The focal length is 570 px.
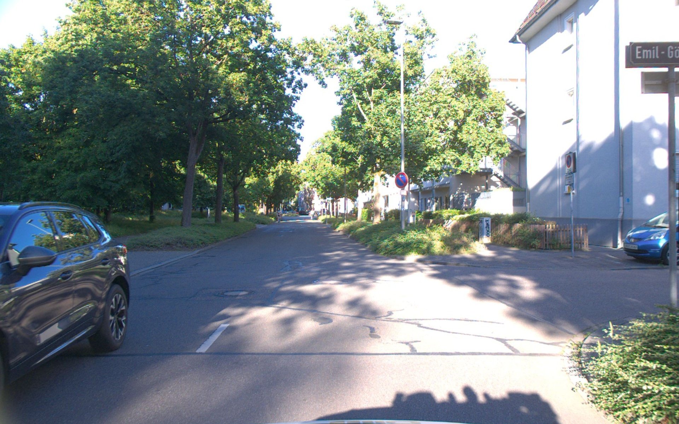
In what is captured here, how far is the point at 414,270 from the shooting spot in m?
13.7

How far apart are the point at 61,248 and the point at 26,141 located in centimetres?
2417

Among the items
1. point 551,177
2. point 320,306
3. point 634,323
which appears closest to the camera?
point 634,323

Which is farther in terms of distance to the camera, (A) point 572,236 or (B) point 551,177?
(B) point 551,177

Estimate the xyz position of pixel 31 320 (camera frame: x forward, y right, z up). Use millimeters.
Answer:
(4498, -2471, -843)

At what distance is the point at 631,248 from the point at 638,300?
7.55 metres

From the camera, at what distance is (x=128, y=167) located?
102 feet

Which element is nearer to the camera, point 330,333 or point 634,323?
point 634,323

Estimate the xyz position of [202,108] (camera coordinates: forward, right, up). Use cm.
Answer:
(2646, -659, 442)

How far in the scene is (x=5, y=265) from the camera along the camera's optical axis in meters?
4.33

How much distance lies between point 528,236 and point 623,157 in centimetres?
428

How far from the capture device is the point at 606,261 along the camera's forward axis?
1583 cm

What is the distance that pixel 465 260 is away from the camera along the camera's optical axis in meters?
16.6

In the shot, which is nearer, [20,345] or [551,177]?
[20,345]

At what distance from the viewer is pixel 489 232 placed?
2508 centimetres

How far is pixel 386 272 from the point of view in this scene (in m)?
13.3

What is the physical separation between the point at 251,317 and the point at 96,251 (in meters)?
2.82

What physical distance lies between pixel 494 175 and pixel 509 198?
32.7 ft

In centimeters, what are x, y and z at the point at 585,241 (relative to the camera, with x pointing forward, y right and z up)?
(1984, 834, -108)

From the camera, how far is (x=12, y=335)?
164 inches

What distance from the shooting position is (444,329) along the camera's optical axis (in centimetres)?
726

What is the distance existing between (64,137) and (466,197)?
29489mm

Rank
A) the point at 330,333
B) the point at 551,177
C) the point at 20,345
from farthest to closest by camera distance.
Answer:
1. the point at 551,177
2. the point at 330,333
3. the point at 20,345
